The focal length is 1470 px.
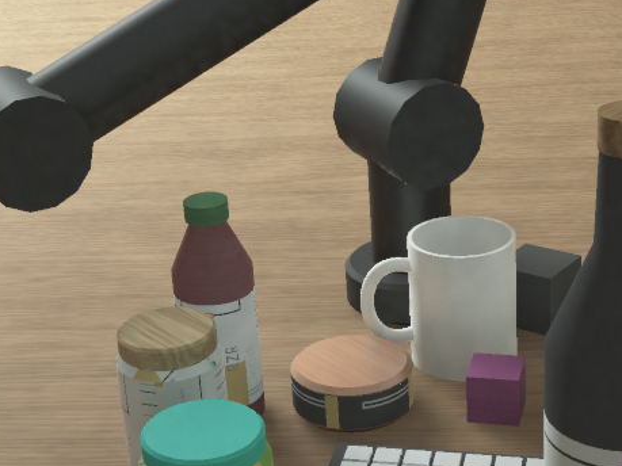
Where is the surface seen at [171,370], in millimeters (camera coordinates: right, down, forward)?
(-83, 82, 874)

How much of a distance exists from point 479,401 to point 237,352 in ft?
0.543

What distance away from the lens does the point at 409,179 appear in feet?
3.586

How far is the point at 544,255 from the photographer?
1.130 metres

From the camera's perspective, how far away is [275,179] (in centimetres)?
145.3

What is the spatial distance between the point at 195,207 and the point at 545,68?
33.93 inches

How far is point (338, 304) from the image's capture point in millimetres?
1184

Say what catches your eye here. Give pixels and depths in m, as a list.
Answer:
- mug (453,293): 1.029 m
- cube (496,389): 0.986 m

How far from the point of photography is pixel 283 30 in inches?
77.53

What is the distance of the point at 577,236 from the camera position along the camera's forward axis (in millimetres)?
1278

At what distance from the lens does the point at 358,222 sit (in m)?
1.337

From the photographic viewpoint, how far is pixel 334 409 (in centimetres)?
98.9

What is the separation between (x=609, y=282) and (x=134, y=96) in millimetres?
443

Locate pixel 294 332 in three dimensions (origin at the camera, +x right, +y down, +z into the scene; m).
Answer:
(-0.013, 0.078, 1.142)

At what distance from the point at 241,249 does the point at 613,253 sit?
367mm
